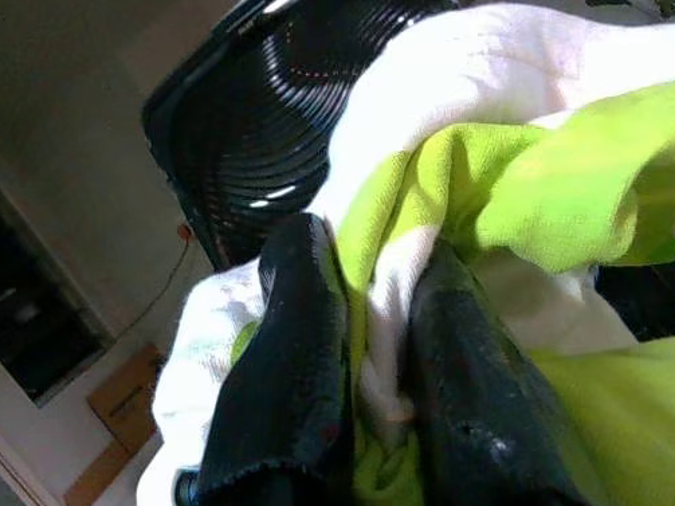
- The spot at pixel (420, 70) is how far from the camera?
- 100 mm
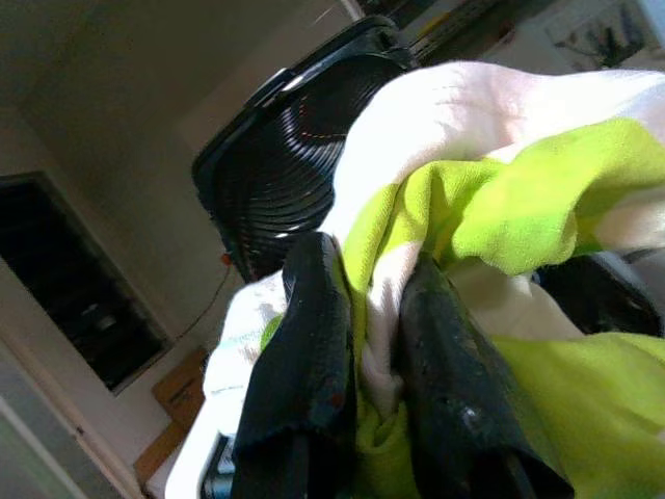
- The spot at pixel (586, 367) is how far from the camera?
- 80 mm
